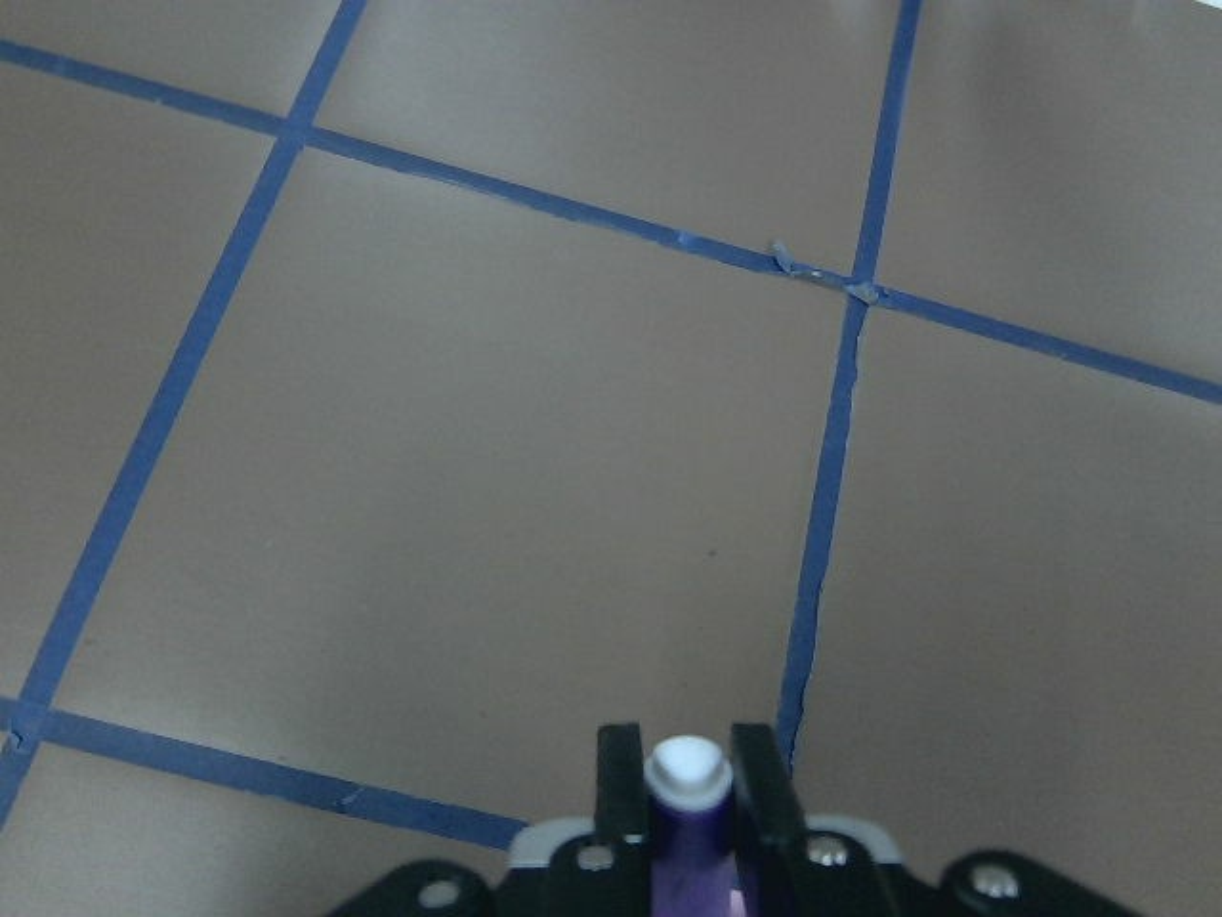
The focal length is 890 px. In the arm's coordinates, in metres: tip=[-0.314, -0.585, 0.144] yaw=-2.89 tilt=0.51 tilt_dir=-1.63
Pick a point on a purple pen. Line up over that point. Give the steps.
Purple pen: at (690, 774)
Spot straight below the gripper: (586, 793)
Error right in the picture ≈ -0.005 m (measured in the arm's xy plane; from this camera angle, the point appears right of the landing spot)
Error up in the picture ≈ 0.000 m
Picture right, in the arm's axes = (cos(yaw), sin(yaw)) = (cos(-2.89), sin(-2.89)) = (-0.969, -0.249)
Picture up, in the arm's axes = (-sin(yaw), cos(yaw)) = (0.249, -0.969)
Move = error right · picture right + error up · picture up = -0.005 · (-0.969, -0.249) + 0.000 · (0.249, -0.969) = (0.005, 0.001) m
Target = tip + move = (-0.314, -0.585) + (0.005, 0.001) = (-0.309, -0.584) m
Distance to move = √(0.005² + 0.001²) = 0.005 m
Lined up to begin with (within 0.02 m)? 0.005 < 0.02, so yes
